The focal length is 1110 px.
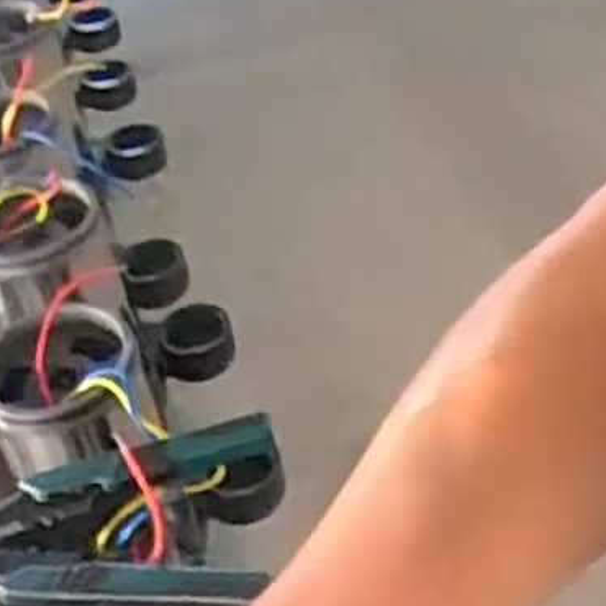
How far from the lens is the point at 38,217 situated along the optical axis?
740mm

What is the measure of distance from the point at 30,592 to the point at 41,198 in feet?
1.014

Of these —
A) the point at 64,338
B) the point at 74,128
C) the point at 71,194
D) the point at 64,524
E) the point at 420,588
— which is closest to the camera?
the point at 420,588

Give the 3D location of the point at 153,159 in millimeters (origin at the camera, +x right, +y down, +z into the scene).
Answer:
(-141, -135, 1045)

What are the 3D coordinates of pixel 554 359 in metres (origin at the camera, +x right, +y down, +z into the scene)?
(0.083, 0.018, 0.365)

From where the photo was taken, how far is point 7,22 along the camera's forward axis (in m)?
0.936

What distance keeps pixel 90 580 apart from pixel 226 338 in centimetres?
35.0

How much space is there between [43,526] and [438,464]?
252 mm

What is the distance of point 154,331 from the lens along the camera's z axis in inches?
32.73

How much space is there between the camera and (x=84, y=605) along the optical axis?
1.616ft

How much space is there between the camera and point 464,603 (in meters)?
0.337

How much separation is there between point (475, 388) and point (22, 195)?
431 millimetres

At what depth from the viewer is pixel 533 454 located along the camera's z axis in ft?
1.180

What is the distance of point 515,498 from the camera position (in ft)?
1.170

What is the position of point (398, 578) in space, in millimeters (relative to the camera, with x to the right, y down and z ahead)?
(28, 80, 329)

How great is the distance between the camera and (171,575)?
1.613ft

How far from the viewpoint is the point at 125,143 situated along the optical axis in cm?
103.5

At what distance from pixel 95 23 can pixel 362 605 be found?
105.8 cm

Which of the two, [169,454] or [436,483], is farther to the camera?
[169,454]

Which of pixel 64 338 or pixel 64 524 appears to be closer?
pixel 64 524

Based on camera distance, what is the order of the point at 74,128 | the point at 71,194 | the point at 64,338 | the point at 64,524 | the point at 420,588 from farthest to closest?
the point at 74,128 → the point at 71,194 → the point at 64,338 → the point at 64,524 → the point at 420,588

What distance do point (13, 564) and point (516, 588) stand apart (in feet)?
0.834

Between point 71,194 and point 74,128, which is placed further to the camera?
point 74,128
